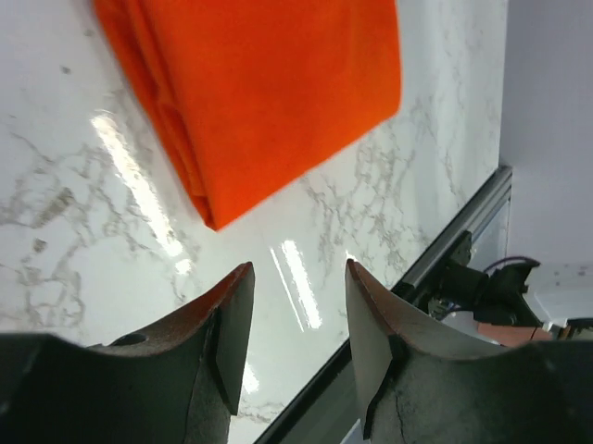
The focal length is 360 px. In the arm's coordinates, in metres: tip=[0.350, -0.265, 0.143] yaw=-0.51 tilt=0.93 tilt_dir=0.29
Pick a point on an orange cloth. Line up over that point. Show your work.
Orange cloth: pixel (254, 88)
Where the gripper would land: (166, 215)
Offset right in the image ≈ 0.053 m
Offset up in the image ≈ 0.080 m
Image right, in the arm's axes = (cos(yaw), sin(yaw)) = (cos(-0.51), sin(-0.51)) = (0.873, -0.488)
Image up, in the arm's axes = (-sin(yaw), cos(yaw)) = (0.488, 0.873)
Move = offset right × image right + offset up × image up = 0.053 × (0.873, -0.488) + 0.080 × (0.488, 0.873) = (0.085, 0.044) m
Target = tip + move = (0.350, -0.265) + (0.085, 0.044) = (0.435, -0.221) m
Distance to move = √(0.085² + 0.044²) = 0.096 m
Lined up to begin with (within 0.02 m)? 0.096 ≥ 0.02, so no
